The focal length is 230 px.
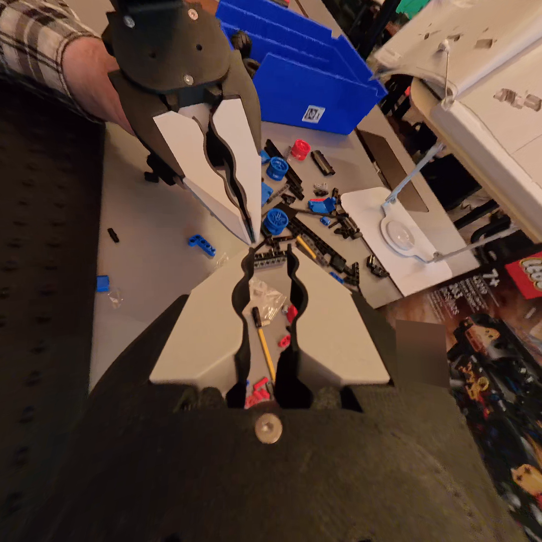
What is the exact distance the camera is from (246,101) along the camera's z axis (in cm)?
16.2

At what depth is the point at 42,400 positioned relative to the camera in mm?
150

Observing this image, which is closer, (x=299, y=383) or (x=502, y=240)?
(x=299, y=383)

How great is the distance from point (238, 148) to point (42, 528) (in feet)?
0.590

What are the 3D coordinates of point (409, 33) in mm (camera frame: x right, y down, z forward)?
(206, -352, 337)

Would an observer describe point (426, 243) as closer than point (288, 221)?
No

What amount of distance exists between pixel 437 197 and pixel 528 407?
7.139ft

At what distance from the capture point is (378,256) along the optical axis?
1.227 ft

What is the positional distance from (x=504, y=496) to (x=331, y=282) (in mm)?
257

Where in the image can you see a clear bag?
(266, 296)

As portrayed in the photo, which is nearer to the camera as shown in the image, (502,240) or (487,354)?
(487,354)

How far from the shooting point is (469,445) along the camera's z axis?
1.99 inches

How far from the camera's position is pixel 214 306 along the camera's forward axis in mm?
87

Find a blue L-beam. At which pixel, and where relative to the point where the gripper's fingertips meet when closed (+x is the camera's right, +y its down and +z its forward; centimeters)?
(202, 242), offset (-8.0, -1.9, 11.1)

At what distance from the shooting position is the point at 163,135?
147mm

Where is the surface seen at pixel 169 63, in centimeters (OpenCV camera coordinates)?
(-6.4, -13.1, 14.3)

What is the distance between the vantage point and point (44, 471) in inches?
5.44

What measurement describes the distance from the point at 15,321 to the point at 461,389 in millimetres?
369

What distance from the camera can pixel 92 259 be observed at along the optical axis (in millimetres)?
208
